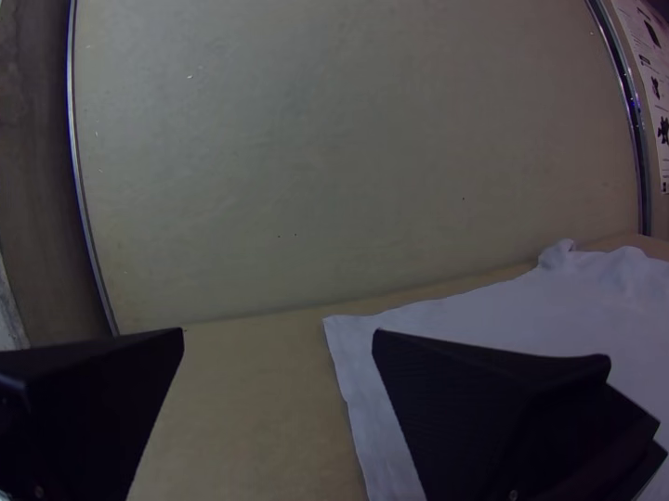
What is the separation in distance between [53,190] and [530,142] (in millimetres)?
988

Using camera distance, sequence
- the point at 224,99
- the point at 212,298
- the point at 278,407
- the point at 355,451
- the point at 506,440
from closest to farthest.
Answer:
the point at 506,440 → the point at 355,451 → the point at 278,407 → the point at 224,99 → the point at 212,298

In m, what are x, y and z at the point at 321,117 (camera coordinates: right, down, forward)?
(-0.018, -0.236, 0.537)

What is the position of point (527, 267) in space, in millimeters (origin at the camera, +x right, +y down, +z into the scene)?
(405, 33, 581)

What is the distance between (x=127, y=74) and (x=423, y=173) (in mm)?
598

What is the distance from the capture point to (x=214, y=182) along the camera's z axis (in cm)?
53.5

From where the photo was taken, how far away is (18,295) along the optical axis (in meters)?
0.341

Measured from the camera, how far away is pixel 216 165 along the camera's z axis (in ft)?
1.737

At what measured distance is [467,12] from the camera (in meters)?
0.523

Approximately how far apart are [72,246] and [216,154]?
34.7 cm

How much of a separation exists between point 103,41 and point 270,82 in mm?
376

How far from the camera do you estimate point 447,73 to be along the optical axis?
545 mm

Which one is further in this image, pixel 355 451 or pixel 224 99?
pixel 224 99

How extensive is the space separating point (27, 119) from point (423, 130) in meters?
0.765

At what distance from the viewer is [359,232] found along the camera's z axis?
1.904 feet

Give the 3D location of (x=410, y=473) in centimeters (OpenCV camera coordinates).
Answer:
(6.5, 16.6, 19.5)

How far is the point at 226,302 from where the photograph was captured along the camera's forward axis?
0.577 meters

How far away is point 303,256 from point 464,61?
52.3 cm

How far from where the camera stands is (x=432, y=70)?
0.541 metres

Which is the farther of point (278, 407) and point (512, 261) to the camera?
point (512, 261)

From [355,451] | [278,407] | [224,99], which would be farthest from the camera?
[224,99]

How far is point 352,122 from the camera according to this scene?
1.789 feet

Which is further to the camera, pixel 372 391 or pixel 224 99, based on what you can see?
pixel 224 99
